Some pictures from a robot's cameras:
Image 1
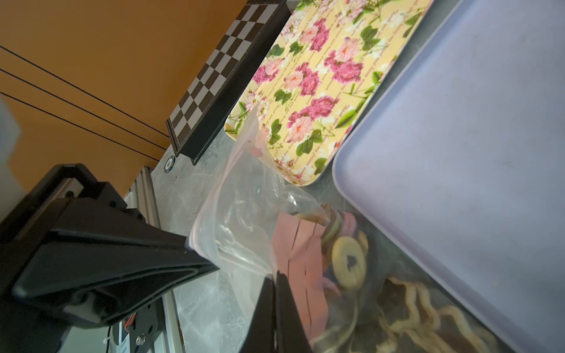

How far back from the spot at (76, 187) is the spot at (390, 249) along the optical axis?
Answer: 2.6 cm
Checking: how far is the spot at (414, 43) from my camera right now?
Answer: 20.2 cm
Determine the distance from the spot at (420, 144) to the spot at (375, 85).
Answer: 8.0 cm
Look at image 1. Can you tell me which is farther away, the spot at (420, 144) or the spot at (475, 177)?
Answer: the spot at (420, 144)
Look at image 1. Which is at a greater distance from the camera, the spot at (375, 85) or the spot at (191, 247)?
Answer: the spot at (375, 85)
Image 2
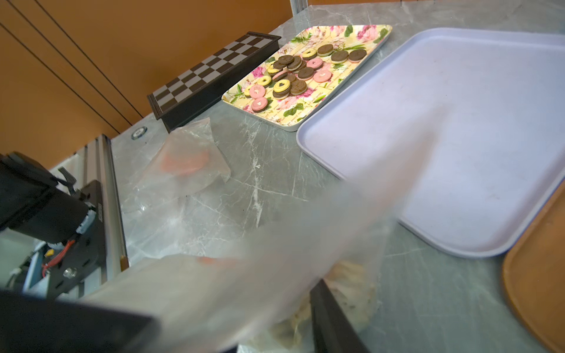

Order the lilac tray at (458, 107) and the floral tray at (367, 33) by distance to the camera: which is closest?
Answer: the lilac tray
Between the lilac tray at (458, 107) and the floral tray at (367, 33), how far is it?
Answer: 25.6 cm
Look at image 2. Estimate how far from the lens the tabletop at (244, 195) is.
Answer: 25.4 cm
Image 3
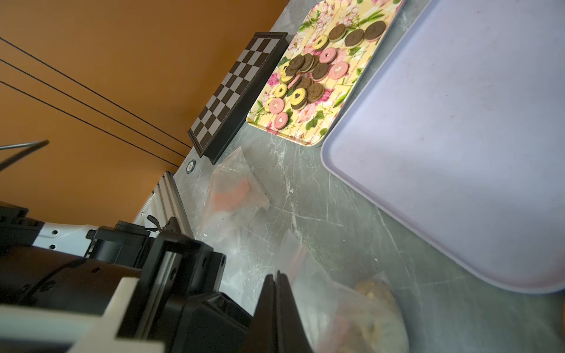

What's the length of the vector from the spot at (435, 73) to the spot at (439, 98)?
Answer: 3.4 cm
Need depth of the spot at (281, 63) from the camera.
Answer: 43.4 cm
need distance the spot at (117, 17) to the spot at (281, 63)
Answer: 38.8 cm
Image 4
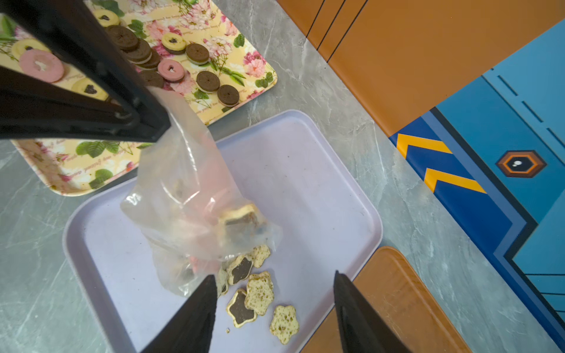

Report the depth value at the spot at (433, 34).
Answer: 29.7 cm
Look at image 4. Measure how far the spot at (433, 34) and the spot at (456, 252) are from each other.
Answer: 33.0 cm
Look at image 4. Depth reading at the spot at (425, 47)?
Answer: 31.1 cm
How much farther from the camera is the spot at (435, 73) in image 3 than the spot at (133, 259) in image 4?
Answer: 4.8 cm
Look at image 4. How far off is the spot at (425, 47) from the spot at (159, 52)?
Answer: 39.7 cm
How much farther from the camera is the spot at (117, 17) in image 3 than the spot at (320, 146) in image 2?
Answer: 18.9 cm
